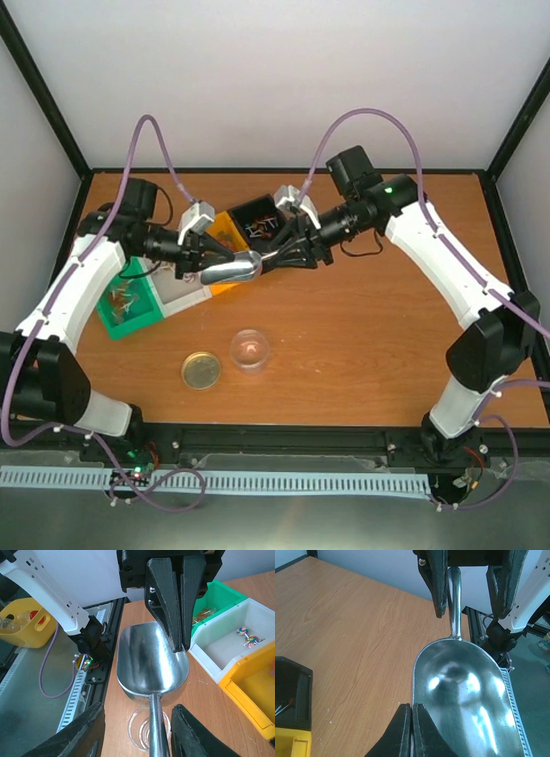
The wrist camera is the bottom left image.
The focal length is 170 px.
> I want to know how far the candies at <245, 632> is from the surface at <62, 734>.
That's roughly 47.7 cm.
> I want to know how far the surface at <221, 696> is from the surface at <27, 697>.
Around 59.8 cm, point to point.
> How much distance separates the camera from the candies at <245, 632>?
42.3 cm or so.
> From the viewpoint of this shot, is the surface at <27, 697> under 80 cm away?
Yes.
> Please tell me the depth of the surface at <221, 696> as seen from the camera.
Around 36.4 cm.
